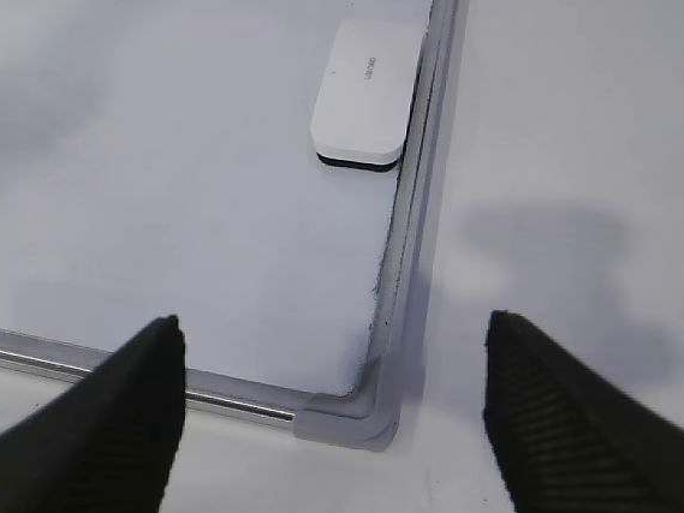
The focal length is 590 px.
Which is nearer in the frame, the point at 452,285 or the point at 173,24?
the point at 452,285

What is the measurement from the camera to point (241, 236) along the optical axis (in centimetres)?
35.9

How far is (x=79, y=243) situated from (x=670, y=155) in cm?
39.1

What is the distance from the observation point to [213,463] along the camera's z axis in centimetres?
30.0

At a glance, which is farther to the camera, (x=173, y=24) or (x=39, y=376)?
(x=173, y=24)

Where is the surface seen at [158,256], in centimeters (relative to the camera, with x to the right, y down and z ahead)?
(-10.9, 0.0, 35.1)

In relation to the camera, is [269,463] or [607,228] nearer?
[269,463]

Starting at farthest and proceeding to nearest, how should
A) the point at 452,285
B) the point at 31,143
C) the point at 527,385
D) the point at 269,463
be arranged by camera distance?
1. the point at 31,143
2. the point at 452,285
3. the point at 269,463
4. the point at 527,385

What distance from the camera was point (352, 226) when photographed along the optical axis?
1.182 ft

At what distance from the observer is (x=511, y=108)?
431 mm

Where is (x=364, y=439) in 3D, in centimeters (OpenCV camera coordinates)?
(1.1, 8.7, 28.9)

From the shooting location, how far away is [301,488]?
29.5 cm

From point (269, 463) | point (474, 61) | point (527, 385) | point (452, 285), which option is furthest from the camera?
point (474, 61)

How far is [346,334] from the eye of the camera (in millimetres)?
322

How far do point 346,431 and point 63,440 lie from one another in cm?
22.4

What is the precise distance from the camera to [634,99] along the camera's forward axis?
0.437m

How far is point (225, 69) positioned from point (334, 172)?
0.441 ft

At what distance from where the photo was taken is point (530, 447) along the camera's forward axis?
9.9cm

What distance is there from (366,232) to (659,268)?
17.7 cm

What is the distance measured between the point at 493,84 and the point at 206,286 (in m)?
0.265

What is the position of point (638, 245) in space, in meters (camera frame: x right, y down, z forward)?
(0.183, -0.007, 0.368)

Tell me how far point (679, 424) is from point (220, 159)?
0.308m

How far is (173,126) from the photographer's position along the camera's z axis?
0.411 m
